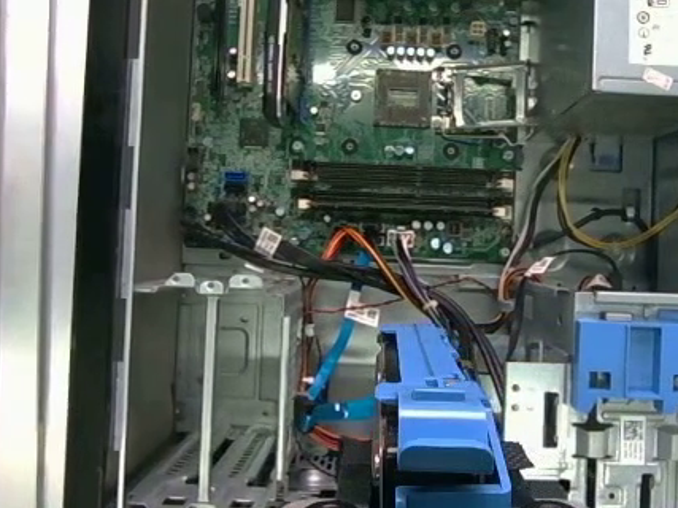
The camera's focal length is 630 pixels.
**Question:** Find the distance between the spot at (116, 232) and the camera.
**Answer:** Looks like 32.1 cm.

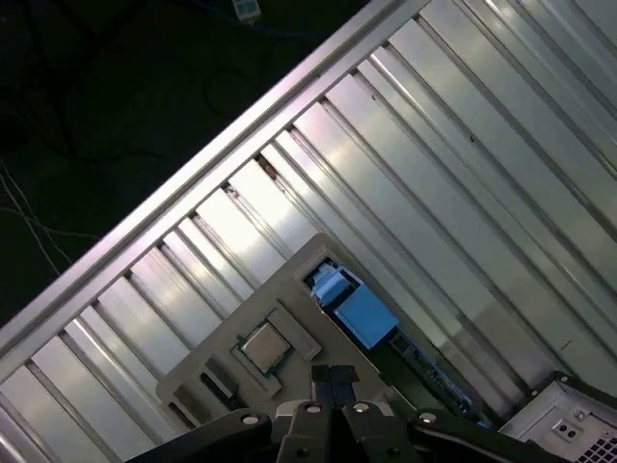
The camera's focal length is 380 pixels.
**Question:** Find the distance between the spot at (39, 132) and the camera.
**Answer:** Looks like 115.9 cm.

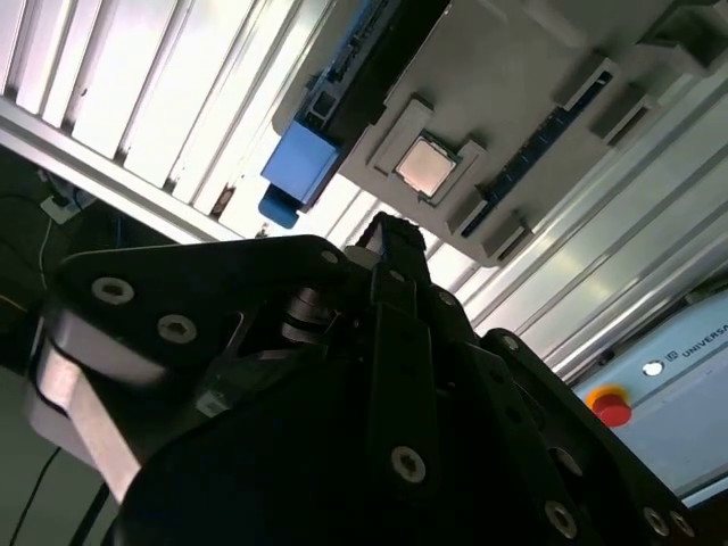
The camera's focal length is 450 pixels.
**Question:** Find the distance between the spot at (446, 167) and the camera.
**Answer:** Looks like 31.5 cm.

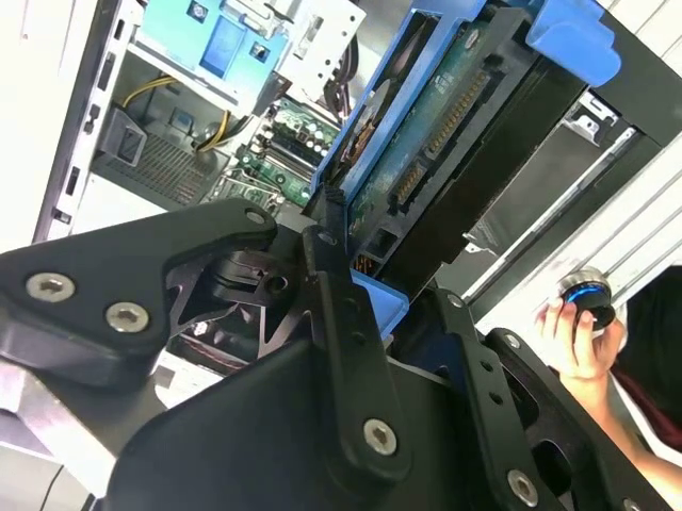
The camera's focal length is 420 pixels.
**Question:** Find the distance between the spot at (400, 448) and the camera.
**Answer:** Looks like 6.3 cm.

